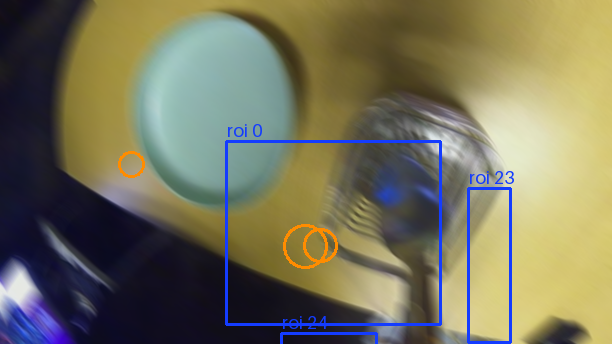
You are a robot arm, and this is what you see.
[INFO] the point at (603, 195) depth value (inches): 6.6
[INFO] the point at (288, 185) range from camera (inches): 11.5
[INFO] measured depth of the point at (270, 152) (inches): 10.9
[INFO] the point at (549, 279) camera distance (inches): 8.3
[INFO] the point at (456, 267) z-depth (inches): 9.9
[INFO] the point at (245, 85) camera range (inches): 10.6
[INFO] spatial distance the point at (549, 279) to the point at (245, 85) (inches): 14.4
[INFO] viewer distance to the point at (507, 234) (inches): 8.7
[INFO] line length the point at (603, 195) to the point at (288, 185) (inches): 11.4
